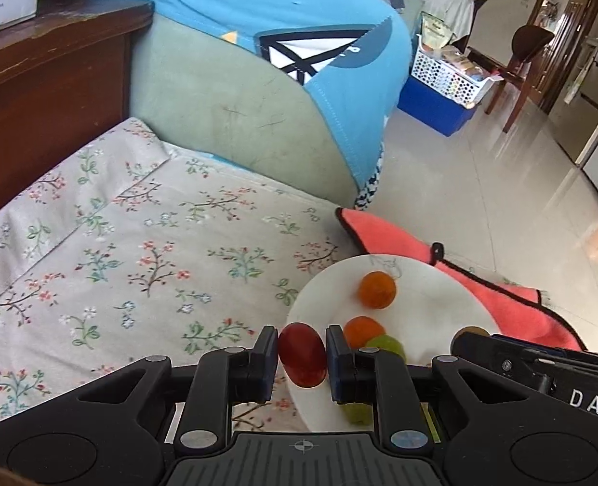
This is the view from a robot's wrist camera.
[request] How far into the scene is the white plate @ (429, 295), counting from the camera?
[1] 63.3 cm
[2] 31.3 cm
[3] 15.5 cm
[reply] 2
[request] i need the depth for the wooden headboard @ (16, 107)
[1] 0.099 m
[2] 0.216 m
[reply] 2
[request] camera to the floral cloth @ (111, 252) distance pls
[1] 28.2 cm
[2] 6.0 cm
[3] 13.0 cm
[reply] 1
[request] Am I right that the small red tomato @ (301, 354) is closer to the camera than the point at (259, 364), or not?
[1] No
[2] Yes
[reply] 1
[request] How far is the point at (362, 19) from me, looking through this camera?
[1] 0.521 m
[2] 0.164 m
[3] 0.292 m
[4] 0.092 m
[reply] 3
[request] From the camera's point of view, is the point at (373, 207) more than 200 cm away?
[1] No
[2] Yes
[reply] 1
